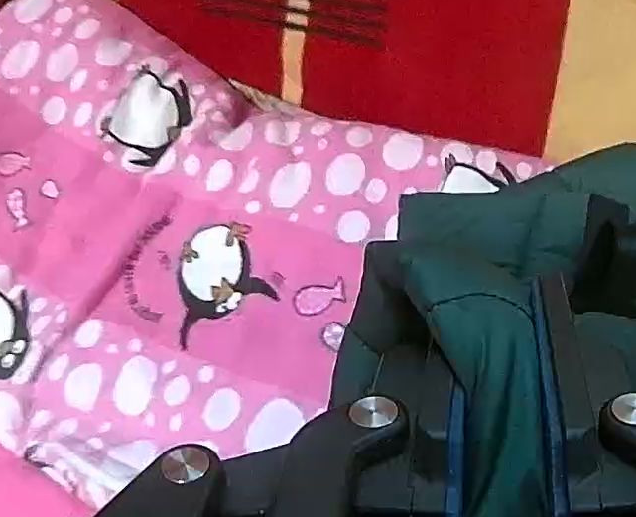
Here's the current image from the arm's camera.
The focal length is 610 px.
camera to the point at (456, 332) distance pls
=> 0.098 metres, roughly.
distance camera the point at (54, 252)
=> 0.275 metres.
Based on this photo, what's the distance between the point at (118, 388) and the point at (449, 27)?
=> approx 0.214 metres
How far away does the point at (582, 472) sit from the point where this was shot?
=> Roughly 0.069 metres from the viewpoint.
